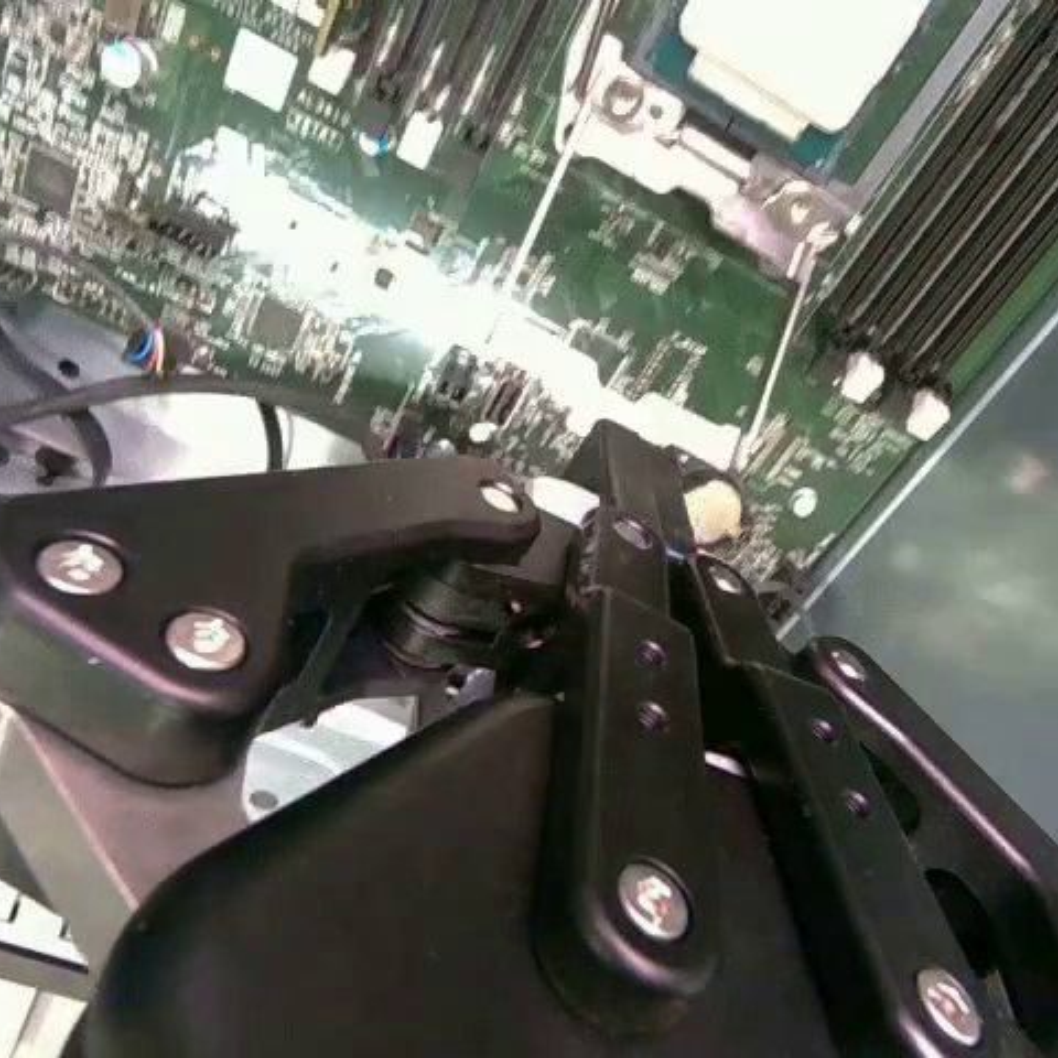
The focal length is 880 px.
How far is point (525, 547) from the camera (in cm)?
12.1
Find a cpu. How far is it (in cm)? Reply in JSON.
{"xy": [801, 49], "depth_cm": 18.0}
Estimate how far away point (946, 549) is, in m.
0.239
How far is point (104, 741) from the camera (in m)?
0.069
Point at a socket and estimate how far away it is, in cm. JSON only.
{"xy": [730, 190], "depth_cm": 19.7}
